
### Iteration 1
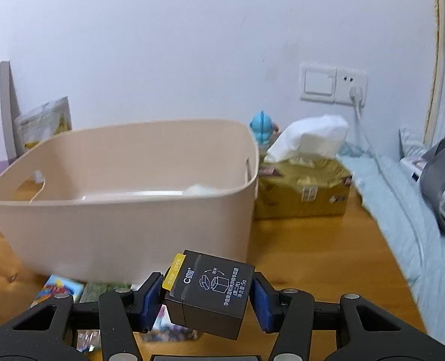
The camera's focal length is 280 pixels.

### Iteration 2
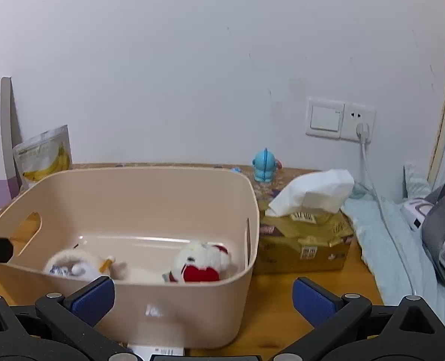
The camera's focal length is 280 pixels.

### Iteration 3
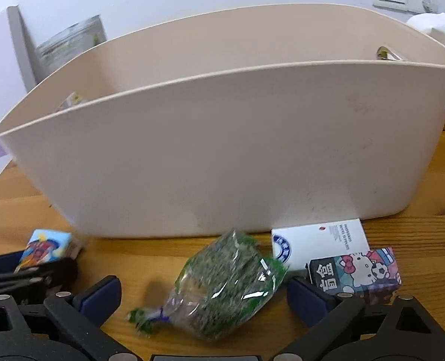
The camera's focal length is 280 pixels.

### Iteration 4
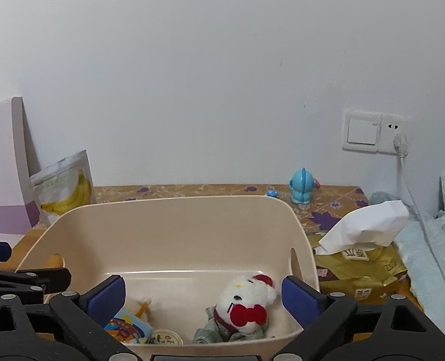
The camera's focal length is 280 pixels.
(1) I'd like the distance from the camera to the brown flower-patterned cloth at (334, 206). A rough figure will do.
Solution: 519 millimetres.
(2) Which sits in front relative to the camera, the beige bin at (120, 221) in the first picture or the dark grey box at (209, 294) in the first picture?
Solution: The dark grey box.
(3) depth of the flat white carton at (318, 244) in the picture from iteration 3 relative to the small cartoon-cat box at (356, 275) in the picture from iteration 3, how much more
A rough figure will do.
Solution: 27 millimetres.
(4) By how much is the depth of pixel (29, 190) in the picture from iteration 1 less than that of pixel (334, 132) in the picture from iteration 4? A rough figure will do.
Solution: 92 millimetres.
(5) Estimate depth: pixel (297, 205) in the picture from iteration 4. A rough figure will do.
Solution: 531 millimetres.
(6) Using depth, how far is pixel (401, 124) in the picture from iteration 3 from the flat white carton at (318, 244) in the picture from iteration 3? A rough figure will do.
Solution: 83 millimetres.
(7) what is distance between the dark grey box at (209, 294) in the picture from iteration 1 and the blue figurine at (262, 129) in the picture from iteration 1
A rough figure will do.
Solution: 501 millimetres.
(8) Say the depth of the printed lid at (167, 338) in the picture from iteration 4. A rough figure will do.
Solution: 249 millimetres.
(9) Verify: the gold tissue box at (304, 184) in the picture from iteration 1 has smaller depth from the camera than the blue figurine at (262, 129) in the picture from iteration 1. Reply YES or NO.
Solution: YES.
